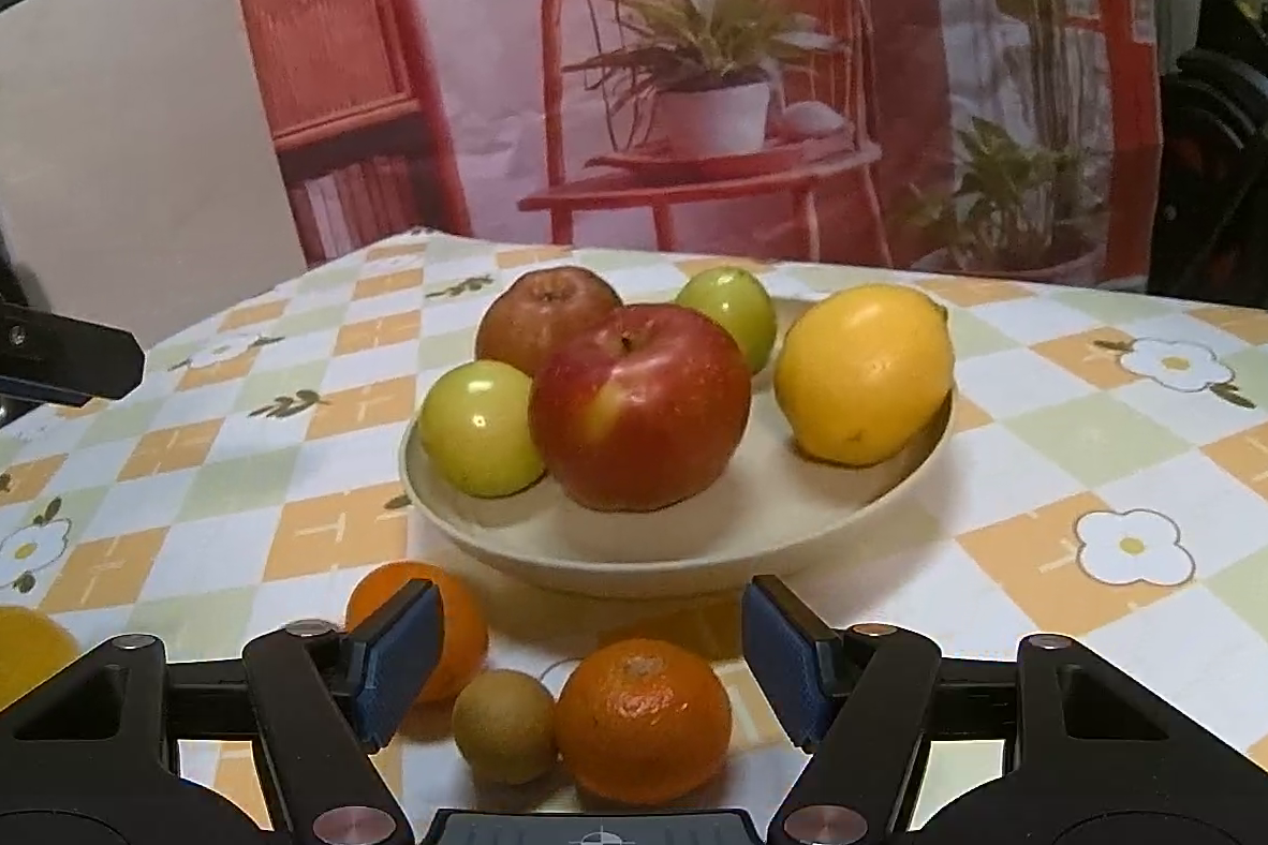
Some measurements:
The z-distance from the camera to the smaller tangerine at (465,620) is 0.19 m.
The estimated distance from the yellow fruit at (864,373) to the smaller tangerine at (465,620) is 0.14 m.
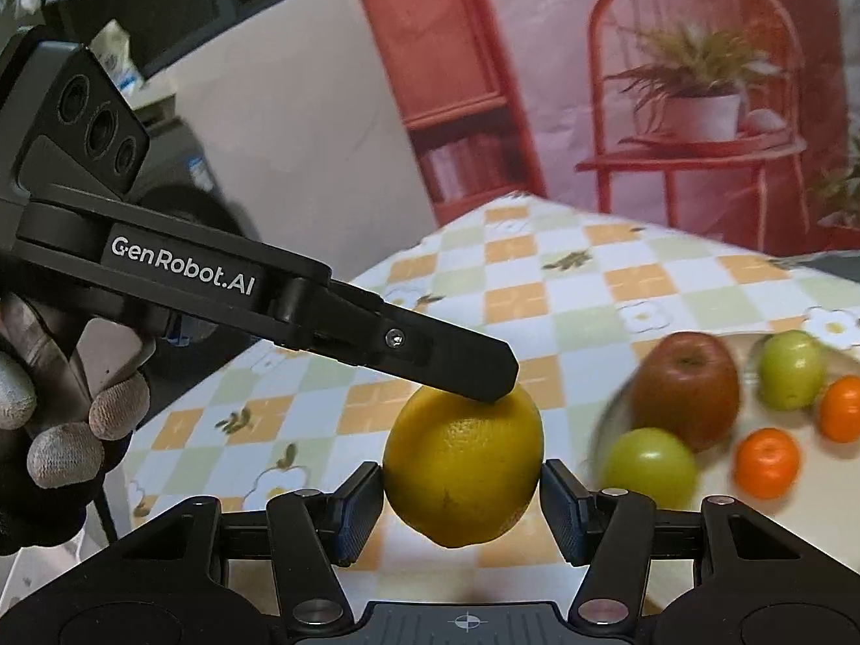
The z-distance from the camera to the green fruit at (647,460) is 0.20 m.
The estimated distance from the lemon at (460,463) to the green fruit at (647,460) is 0.11 m.
